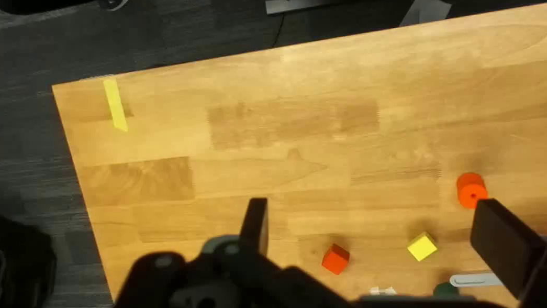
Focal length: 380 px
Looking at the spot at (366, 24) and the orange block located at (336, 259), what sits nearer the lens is the orange block located at (336, 259).
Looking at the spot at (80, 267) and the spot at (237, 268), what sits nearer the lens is the spot at (237, 268).
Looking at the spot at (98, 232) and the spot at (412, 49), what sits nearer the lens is the spot at (412, 49).
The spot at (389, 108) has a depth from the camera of 55.5 cm.
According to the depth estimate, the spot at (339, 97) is 57.1 cm from the camera.
